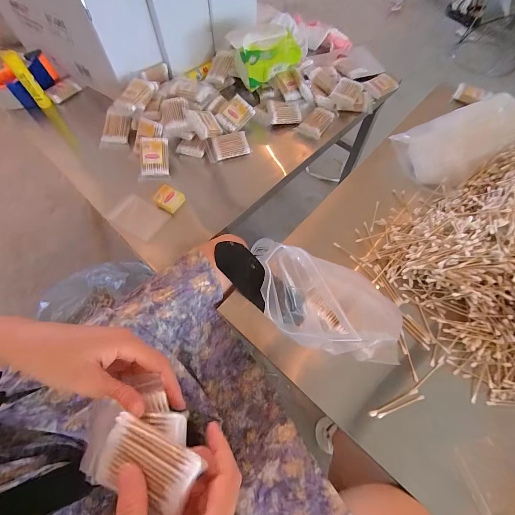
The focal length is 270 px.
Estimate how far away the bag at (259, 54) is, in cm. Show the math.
Edge pixels: (236, 71), (294, 37)
Actual span ≈ 15.2 cm
Span in pixels = √((294 - 236)² + (71 - 37)²) = 67 px
Depth = focal length · actual span / span in pixels = 270 · 15.2 / 67 = 61.3 cm
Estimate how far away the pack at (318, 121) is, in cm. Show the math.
Edge pixels: (326, 109), (304, 137)
Actual span ≈ 7.9 cm
Span in pixels = √((326 - 304)² + (137 - 109)²) = 36 px
Depth = focal length · actual span / span in pixels = 270 · 7.9 / 36 = 59.2 cm
